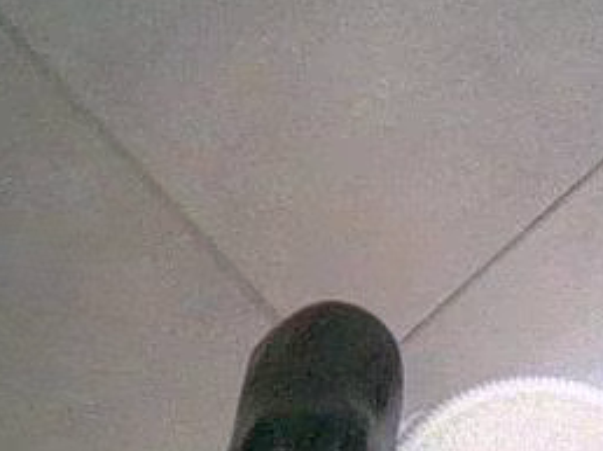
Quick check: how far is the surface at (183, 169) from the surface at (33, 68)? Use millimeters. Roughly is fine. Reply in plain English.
In the real scene, the surface at (183, 169) and the surface at (33, 68) are separated by 119 mm, point to point.

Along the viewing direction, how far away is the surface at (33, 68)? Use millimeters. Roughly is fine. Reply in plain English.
The scene depth at the surface at (33, 68) is 668 mm.

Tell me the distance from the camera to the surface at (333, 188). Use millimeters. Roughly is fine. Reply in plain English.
Seen from the camera, the surface at (333, 188) lies at a depth of 618 mm.

